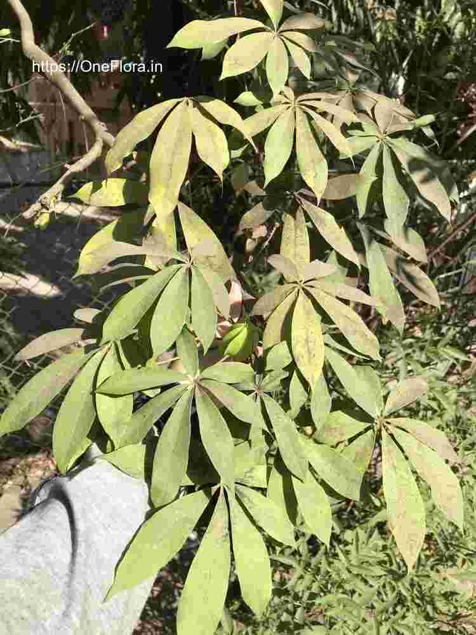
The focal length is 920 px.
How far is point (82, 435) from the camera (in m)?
0.836
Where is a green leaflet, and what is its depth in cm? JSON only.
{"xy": [402, 501], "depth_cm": 84.6}
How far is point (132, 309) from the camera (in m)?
0.815
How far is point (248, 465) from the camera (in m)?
0.855
